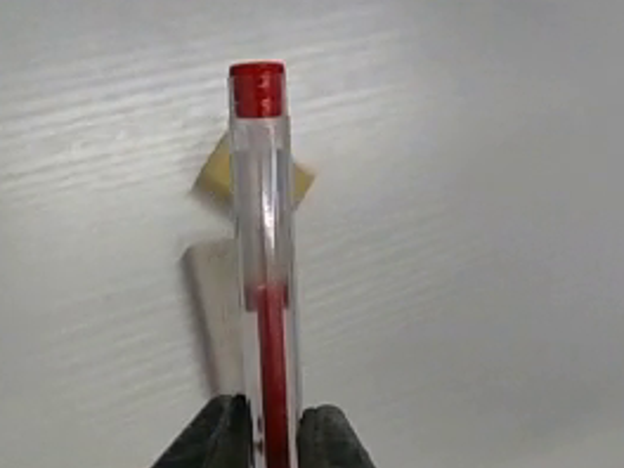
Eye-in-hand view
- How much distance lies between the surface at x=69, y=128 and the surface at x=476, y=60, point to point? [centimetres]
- 15.0 centimetres
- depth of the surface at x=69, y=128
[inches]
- 11.7 inches
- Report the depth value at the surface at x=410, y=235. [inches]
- 12.8 inches
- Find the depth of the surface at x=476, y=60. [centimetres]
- 34.8 centimetres
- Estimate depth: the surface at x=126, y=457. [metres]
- 0.281 metres
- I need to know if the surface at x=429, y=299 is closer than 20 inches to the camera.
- Yes
